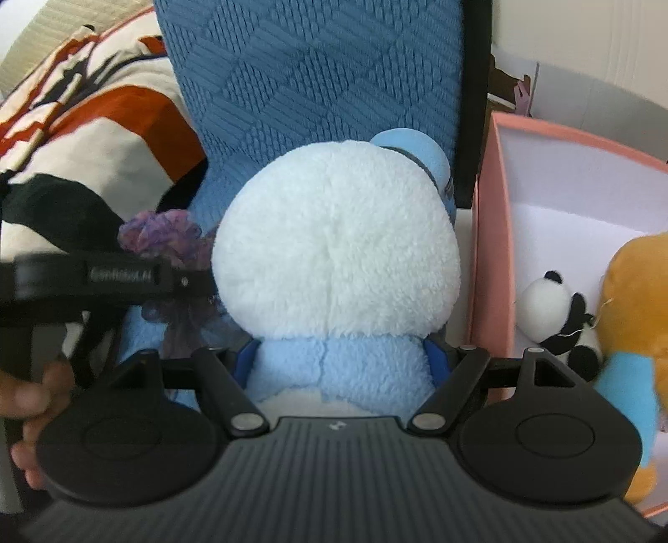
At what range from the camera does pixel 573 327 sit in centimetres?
19.6

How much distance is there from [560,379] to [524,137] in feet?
0.94

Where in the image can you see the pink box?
(488, 259)

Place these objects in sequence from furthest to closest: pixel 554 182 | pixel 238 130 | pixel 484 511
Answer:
1. pixel 238 130
2. pixel 554 182
3. pixel 484 511

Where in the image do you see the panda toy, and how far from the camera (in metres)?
(555, 309), 0.202 metres

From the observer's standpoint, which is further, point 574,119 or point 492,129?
point 574,119

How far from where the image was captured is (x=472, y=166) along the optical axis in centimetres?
31.3

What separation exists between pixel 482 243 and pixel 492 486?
0.820ft

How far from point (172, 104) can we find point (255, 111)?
159mm

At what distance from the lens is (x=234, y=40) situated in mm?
271

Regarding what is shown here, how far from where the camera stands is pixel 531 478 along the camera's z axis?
0.04 metres

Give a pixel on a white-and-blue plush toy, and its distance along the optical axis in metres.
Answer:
(334, 259), 0.109 metres

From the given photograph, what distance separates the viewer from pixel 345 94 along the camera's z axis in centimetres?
31.0

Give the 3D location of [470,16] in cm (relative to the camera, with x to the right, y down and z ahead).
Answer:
(11.3, -21.7, 18.7)

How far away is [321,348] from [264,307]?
2.6 cm

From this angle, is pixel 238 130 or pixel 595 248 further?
pixel 238 130

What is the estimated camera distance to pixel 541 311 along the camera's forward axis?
20.8 centimetres

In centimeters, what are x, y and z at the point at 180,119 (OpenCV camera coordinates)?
(-24.4, -22.5, 39.4)

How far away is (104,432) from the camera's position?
4.4cm

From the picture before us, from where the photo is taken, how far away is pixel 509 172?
0.30 metres
